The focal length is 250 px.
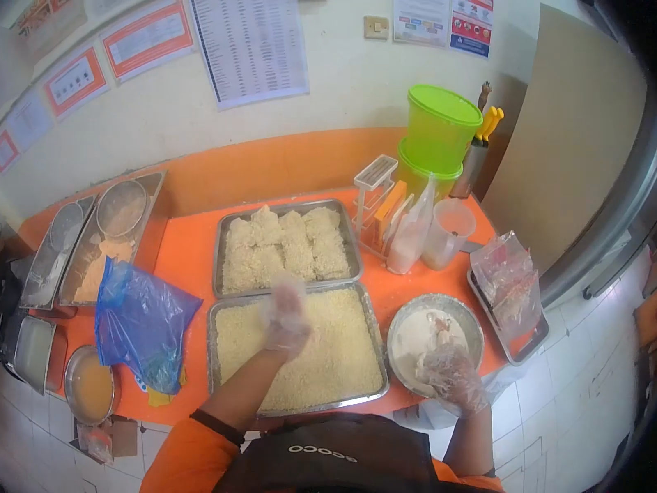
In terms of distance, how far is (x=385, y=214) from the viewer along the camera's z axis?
53.5cm

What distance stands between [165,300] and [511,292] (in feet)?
2.789

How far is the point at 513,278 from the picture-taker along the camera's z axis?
496 millimetres

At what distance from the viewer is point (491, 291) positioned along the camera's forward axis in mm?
510

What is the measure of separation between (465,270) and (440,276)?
3.53 inches

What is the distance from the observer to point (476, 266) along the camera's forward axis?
539mm

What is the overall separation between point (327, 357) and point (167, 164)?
823mm

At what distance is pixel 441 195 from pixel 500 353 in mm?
538

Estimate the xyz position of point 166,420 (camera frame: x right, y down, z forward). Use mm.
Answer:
(-374, 431, 409)

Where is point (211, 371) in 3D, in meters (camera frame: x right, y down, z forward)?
(-0.245, 0.272, 0.454)

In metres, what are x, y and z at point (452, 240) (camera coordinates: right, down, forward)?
(0.282, -0.013, 0.525)

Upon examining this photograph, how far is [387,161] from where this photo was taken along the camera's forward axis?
2.010 feet

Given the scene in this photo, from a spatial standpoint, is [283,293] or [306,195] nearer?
[283,293]

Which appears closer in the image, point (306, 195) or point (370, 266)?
point (370, 266)

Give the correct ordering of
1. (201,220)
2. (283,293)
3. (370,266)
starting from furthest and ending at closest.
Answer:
(201,220) → (370,266) → (283,293)

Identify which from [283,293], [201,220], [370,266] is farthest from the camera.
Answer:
[201,220]

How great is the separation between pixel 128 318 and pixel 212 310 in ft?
0.707

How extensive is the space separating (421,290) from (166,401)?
27.54 inches

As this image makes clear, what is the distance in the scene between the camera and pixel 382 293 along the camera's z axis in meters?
0.634

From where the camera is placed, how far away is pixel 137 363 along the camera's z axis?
398 millimetres

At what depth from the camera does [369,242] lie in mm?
708

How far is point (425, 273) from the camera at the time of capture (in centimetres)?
65.5
